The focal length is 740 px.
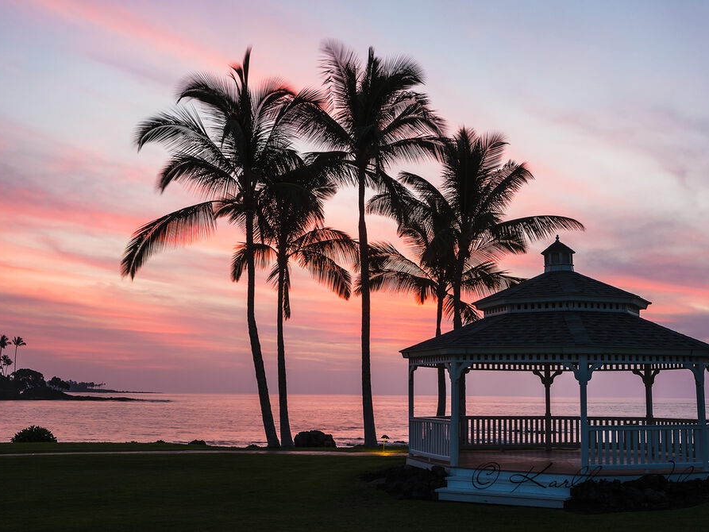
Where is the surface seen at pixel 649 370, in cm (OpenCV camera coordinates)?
(857, 303, 2134)

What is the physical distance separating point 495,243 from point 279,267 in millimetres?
11559

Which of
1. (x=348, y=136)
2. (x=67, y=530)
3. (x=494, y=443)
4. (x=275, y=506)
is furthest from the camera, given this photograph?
(x=348, y=136)

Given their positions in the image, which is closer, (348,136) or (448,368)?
(448,368)

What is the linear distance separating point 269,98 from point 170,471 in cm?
1686

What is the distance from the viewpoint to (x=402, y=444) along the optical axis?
1702 inches

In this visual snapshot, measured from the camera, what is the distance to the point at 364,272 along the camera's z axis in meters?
30.1

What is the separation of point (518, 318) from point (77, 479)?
1229 cm

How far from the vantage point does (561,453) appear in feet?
70.8

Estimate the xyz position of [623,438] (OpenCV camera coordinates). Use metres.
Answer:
(6.17, 3.96, 16.87)

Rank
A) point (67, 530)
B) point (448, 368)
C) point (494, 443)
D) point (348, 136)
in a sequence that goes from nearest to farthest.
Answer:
1. point (67, 530)
2. point (448, 368)
3. point (494, 443)
4. point (348, 136)

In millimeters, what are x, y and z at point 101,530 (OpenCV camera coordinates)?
(-4525, 4715, 13182)

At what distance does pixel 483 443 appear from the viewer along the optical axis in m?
23.0

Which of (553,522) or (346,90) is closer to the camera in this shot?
(553,522)

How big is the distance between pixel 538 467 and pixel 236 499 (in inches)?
285

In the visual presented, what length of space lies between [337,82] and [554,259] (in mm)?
13162

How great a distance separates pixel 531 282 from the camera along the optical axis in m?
21.5

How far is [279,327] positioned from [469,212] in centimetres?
995

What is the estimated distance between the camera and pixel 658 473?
1660 cm

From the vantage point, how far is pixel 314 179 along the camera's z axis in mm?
30412

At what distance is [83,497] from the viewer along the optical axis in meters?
16.5

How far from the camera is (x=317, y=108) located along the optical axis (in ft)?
99.8

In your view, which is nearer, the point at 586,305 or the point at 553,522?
the point at 553,522
